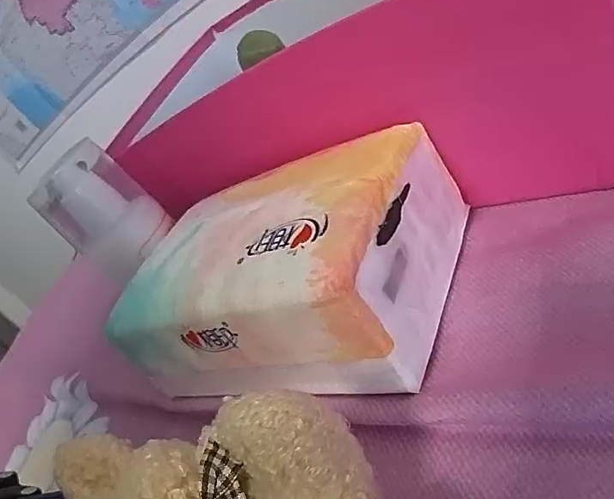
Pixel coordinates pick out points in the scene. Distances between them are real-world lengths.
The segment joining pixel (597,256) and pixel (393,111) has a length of 3.4 inches.
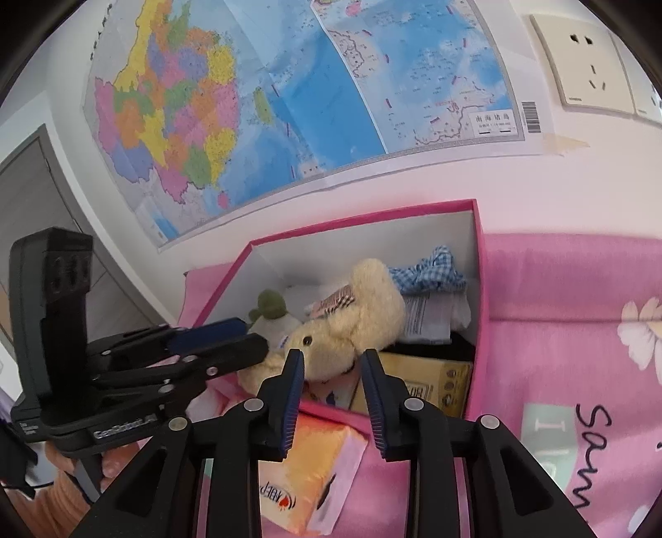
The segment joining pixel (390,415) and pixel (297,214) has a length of 11.6 inches.
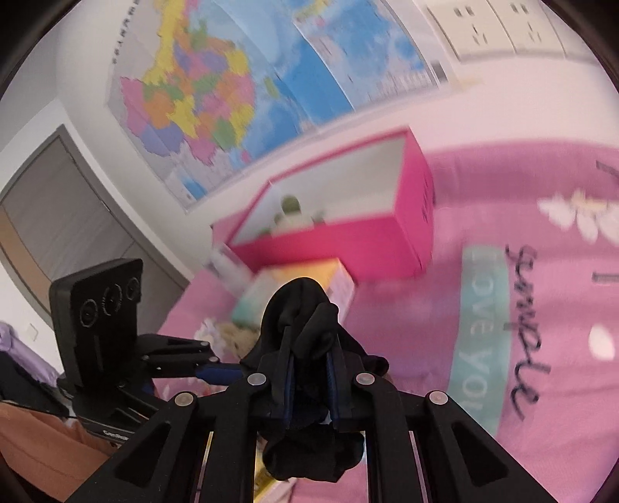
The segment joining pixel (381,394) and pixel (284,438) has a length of 2.1 inches.
